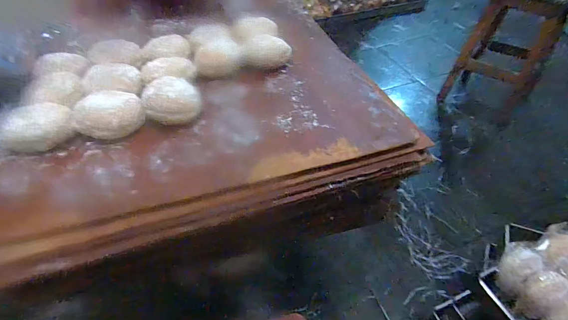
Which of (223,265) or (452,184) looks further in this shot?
(452,184)

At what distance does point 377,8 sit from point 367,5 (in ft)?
0.253

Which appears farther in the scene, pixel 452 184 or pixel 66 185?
pixel 452 184

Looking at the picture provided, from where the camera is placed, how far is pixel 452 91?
1.325 meters

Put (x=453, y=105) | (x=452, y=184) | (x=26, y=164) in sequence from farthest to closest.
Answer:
(x=453, y=105)
(x=452, y=184)
(x=26, y=164)

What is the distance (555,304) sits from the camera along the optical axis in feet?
1.655

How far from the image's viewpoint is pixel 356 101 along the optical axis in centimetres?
48.5

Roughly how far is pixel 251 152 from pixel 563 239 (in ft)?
2.015

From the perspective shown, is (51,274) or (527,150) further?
(527,150)

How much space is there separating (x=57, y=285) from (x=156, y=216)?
10.8cm

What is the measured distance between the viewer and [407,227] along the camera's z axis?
95.8cm

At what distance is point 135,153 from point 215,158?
108 millimetres

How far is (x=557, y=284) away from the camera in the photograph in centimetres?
50.6

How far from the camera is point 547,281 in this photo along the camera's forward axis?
517 mm

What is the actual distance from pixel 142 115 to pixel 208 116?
9.4 cm

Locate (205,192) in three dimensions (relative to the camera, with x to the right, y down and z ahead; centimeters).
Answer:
(-9.7, 4.0, 37.1)

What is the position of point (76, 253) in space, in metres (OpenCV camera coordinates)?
(-0.211, 0.095, 0.302)

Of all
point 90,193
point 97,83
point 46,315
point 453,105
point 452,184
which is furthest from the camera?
point 453,105

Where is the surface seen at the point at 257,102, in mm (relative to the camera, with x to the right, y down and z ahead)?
(-43, -92, 475)

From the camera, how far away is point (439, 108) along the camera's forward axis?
1374 mm

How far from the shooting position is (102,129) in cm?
40.0

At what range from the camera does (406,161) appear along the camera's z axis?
0.419 m

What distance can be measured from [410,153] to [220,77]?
343 millimetres
